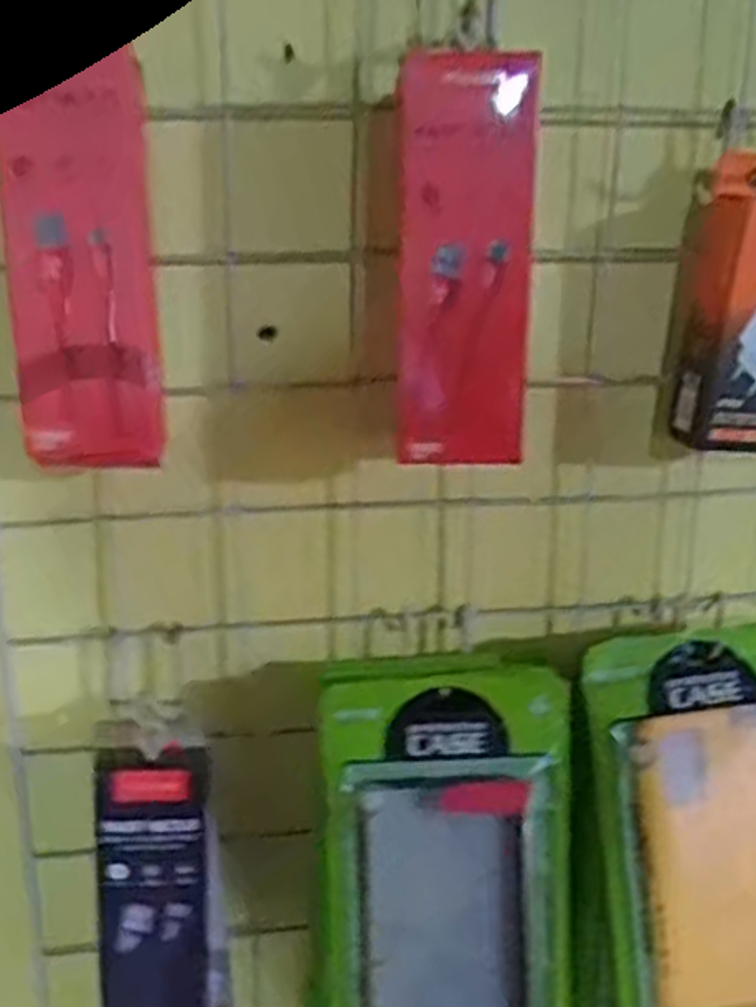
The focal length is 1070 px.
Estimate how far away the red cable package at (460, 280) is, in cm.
42.5
